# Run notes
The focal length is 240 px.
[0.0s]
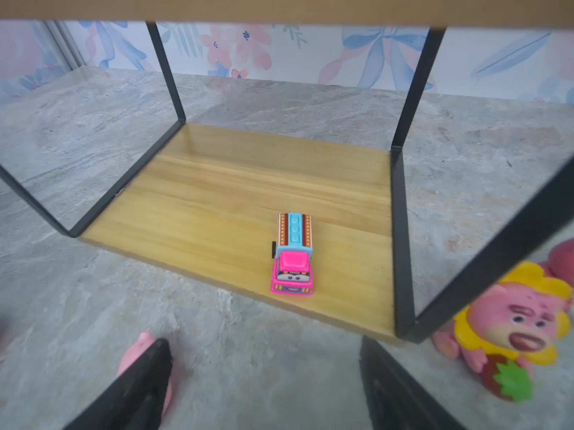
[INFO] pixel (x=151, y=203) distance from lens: 9 inches
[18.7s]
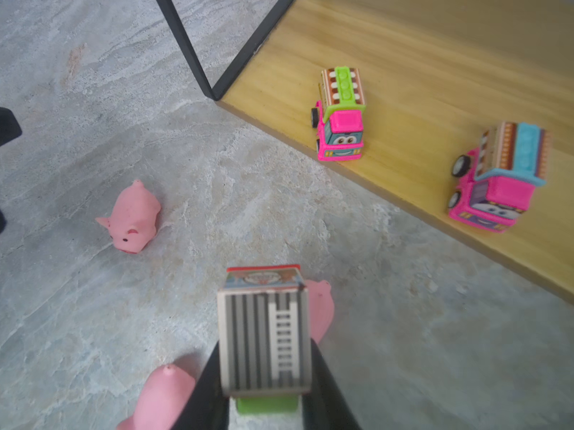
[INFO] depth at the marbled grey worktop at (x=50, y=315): 7 inches
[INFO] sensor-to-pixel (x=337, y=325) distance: 6 inches
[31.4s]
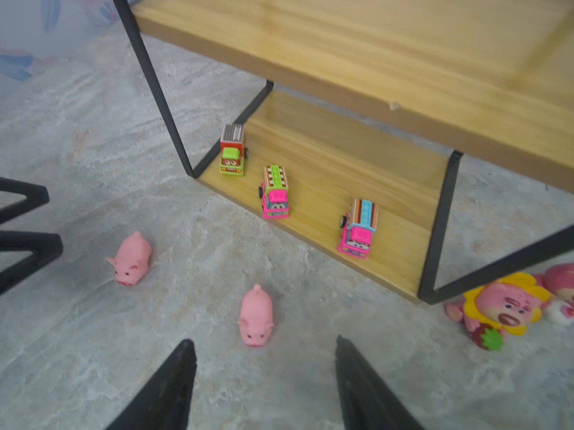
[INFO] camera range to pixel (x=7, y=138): 13 inches
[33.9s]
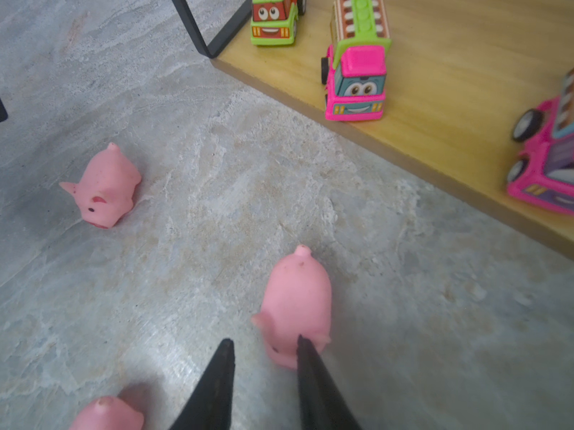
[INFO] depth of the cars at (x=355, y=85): 5 inches
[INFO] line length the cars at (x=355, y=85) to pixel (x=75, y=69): 10 inches
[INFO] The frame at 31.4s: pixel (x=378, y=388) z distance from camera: 3 inches
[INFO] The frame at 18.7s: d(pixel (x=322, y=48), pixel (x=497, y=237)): 7 inches
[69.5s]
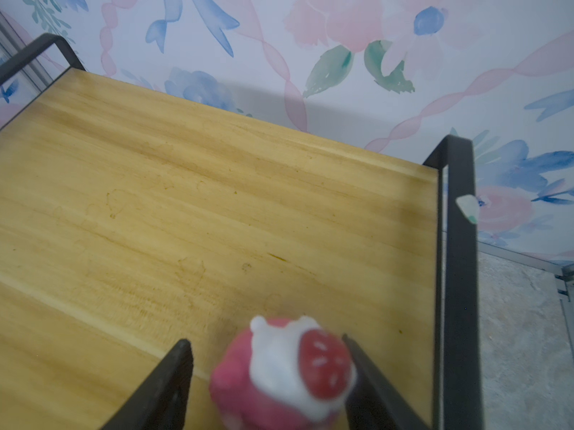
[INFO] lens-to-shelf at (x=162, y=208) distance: 5 inches
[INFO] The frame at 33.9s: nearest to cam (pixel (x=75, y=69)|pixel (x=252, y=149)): pixel (x=252, y=149)
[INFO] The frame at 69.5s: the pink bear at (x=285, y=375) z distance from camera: 3 inches
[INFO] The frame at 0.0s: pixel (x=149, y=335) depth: 6 inches
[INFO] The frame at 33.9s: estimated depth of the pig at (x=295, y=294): 4 inches
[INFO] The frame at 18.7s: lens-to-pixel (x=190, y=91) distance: 9 inches
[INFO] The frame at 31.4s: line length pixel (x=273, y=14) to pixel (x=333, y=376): 11 inches
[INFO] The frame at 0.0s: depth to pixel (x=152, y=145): 12 inches
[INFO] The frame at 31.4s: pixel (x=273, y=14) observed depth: 6 inches
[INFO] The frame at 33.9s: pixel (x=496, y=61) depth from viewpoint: 6 inches
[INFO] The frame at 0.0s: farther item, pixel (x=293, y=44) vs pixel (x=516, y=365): pixel (x=293, y=44)
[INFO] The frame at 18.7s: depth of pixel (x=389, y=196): 7 inches
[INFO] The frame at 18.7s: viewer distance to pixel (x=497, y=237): 6 inches
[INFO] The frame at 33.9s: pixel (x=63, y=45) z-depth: 9 inches
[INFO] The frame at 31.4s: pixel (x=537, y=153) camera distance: 5 inches
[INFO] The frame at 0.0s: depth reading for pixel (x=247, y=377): 6 inches
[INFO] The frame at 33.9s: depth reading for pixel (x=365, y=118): 5 inches
